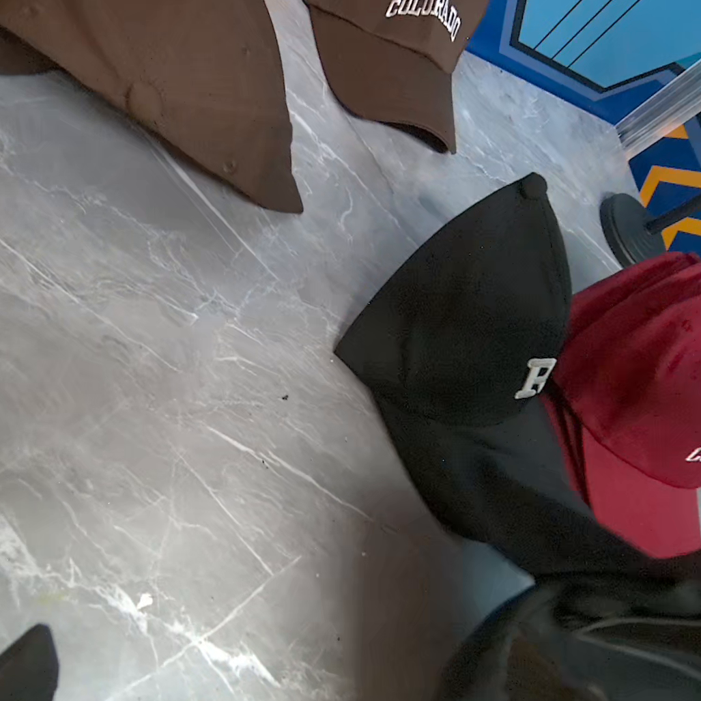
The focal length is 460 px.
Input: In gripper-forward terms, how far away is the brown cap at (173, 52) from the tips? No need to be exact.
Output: Around 20 centimetres.
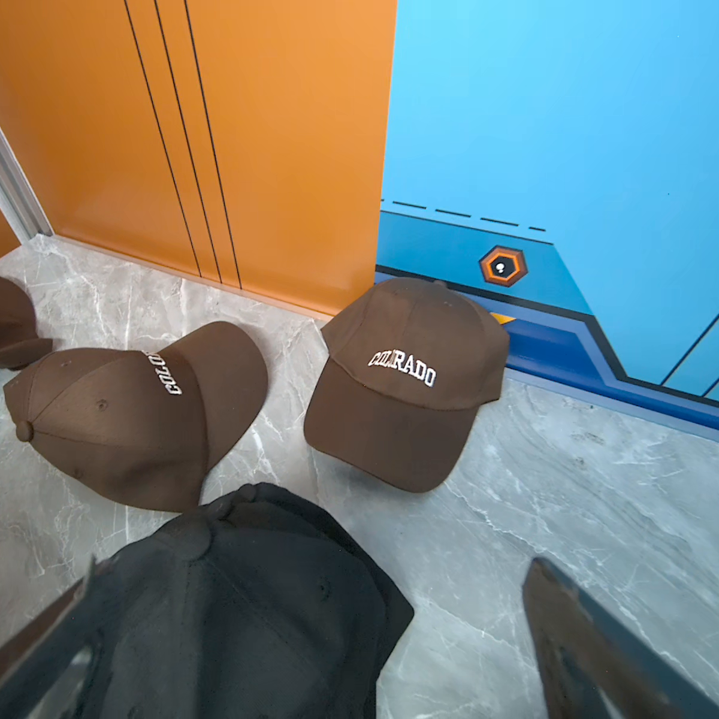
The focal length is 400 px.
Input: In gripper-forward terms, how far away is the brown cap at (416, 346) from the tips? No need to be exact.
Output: Around 29 centimetres.
